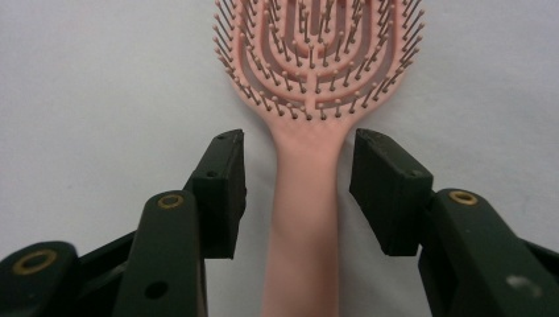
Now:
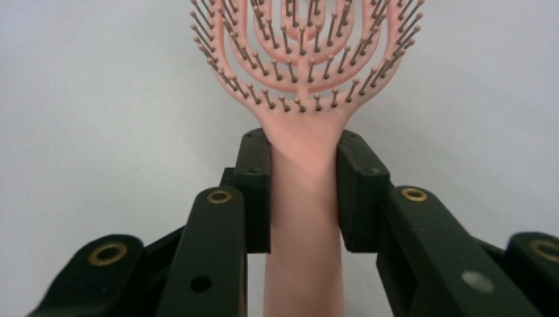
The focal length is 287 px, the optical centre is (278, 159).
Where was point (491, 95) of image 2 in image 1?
out of view
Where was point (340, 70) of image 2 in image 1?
moved
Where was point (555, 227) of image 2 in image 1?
out of view
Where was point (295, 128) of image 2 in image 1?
moved
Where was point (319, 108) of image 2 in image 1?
moved
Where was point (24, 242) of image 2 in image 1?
out of view
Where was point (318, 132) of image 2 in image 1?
moved
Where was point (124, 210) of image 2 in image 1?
[56, 110]
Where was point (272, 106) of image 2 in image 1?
moved
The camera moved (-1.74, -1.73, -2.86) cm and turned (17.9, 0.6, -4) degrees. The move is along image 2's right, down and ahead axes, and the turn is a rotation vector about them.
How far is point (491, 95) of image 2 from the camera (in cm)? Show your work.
Match in image 1: out of view, so can't triangulate
Estimated depth: about 16.4 cm
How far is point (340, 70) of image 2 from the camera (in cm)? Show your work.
Match in image 1: it moved, so can't triangulate
Estimated depth: about 9.0 cm
